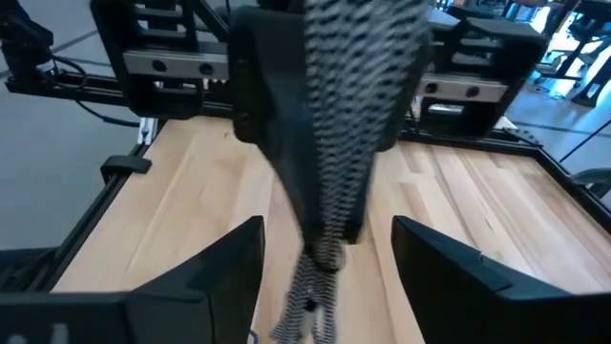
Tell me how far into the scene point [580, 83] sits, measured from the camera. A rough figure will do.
3871 millimeters
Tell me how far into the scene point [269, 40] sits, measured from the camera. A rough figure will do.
110 millimeters
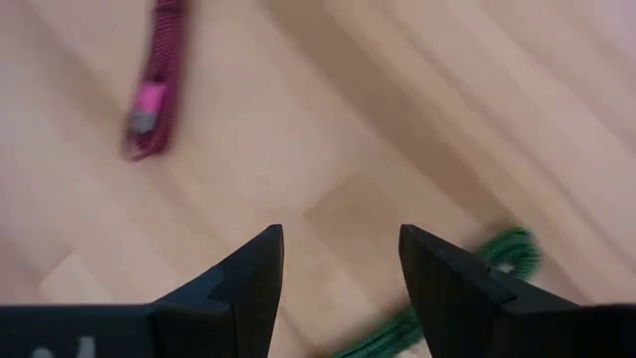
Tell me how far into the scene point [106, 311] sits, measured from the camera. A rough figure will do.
34 millimeters
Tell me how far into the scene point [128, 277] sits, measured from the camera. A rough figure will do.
217 millimeters
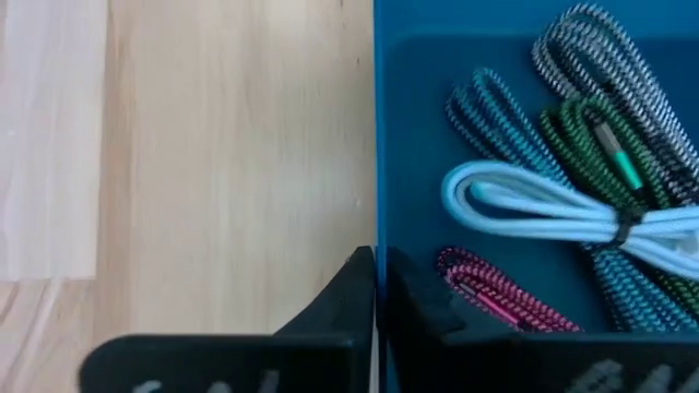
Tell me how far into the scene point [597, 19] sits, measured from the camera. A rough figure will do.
141 millimeters
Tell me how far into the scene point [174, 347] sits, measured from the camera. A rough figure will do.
34 millimeters
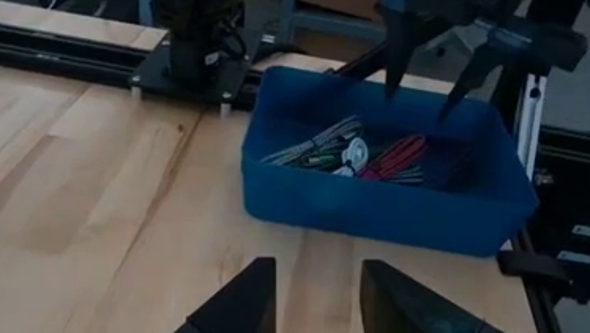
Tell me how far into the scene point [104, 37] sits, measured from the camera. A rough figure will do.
696 millimeters
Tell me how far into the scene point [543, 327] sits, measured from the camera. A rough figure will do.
409 millimeters
